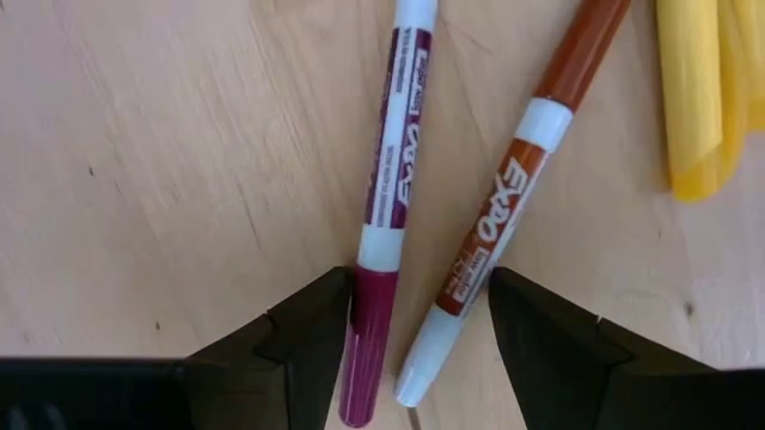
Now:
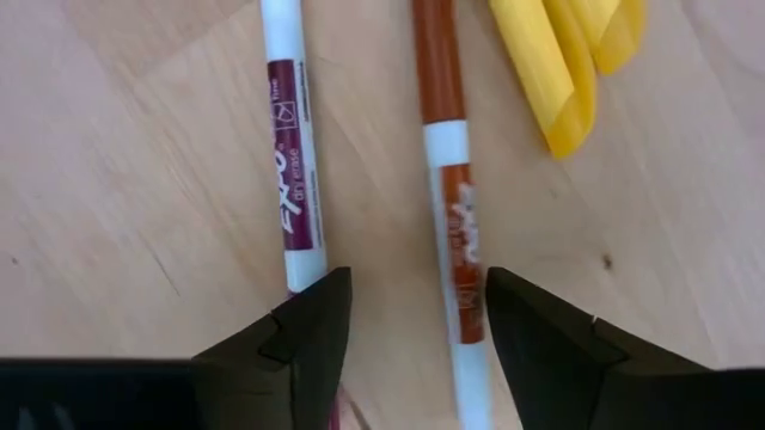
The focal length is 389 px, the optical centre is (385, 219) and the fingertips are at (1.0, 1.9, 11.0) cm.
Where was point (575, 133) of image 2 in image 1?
[708, 184]
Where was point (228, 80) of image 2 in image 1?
[372, 35]
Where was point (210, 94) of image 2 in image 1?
[349, 46]
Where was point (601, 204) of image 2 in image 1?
[699, 254]
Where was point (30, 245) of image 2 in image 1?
[114, 160]
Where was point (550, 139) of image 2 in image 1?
[677, 181]
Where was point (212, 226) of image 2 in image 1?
[313, 183]
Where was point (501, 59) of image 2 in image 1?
[646, 71]
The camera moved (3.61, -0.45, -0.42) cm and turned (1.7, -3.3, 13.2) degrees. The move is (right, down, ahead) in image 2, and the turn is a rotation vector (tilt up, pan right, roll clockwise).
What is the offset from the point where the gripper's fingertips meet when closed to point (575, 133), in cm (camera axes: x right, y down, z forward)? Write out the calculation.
In image 1: (708, 184)
Lens distortion: small
With the camera's turn undone = (708, 184) rotated by (-1.7, 3.3, -13.2) degrees = (729, 115)
Disparity in x = 729 − 575 = 154 px
Pixels from centre = 729 − 385 = 344 px
Depth = (focal length × move right − pixels from centre × move ahead) / disparity = (389 × 3.61 − 344 × (-0.42)) / 154 = (1404.29 − (-144.48)) / 154 = 1548.77 / 154 = 10.1 cm
Right of the camera = (x − centre x) × depth / focal length = (575 − 385) × 10.1 / 389 = 4.9 cm
Down from the camera = (y − centre y) × depth / focal length = (133 − 219) × 10.1 / 389 = -2.2 cm
From the fingertips = (right, down, depth) − fingertips = (4.9, -2.2, 10.1) − (1.0, 1.9, 11.0) = (3.9, -4.1, -0.9) cm
If I closed now, would that point be between the fingertips? no
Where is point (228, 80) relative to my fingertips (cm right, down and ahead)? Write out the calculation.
In image 1: (372, 35)
Lens distortion: small
With the camera's turn undone = (372, 35) rotated by (-1.7, 3.3, -13.2) degrees = (355, 55)
Disparity in x = 355 − 228 = 127 px
Pixels from centre = 355 − 385 = -30 px
Depth = (focal length × move right − pixels from centre × move ahead) / disparity = (389 × 3.61 − (-30) × (-0.42)) / 127 = (1404.29 − 12.6) / 127 = 1391.69 / 127 = 11.0 cm
Right of the camera = (x − centre x) × depth / focal length = (228 − 385) × 11.0 / 389 = -4.4 cm
Down from the camera = (y − centre y) × depth / focal length = (80 − 219) × 11.0 / 389 = -3.9 cm
From the fingertips = (right, down, depth) − fingertips = (-4.4, -3.9, 11.0) − (1.0, 1.9, 11.0) = (-5.4, -5.8, 0.0) cm
If I closed now, would that point be between the fingertips? no
